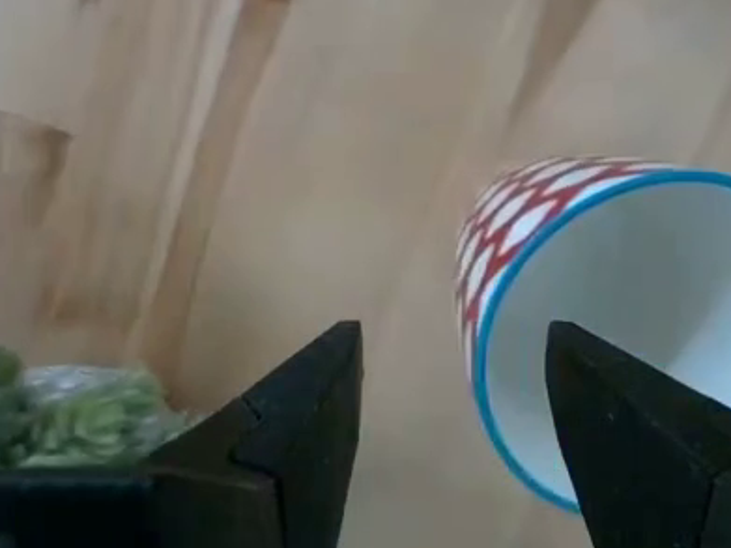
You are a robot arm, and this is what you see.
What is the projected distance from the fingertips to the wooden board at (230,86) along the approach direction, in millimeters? That'd be 125 mm.
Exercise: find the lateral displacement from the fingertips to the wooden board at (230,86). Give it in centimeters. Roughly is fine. Roughly 7 cm left.
